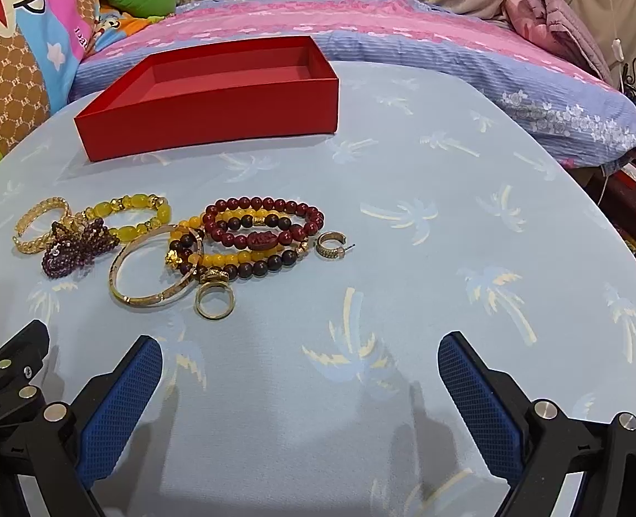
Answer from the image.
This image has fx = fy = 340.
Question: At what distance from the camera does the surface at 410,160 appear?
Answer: In camera coordinates, the surface at 410,160 has a depth of 25.8 cm.

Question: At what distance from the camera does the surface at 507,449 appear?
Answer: In camera coordinates, the surface at 507,449 has a depth of 6.5 cm.

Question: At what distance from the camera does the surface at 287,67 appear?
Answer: In camera coordinates, the surface at 287,67 has a depth of 42.5 cm.

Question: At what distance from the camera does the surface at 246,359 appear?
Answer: In camera coordinates, the surface at 246,359 has a depth of 14.6 cm.

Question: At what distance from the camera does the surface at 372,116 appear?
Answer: In camera coordinates, the surface at 372,116 has a depth of 31.6 cm.

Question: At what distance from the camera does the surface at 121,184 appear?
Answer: In camera coordinates, the surface at 121,184 has a depth of 24.0 cm.

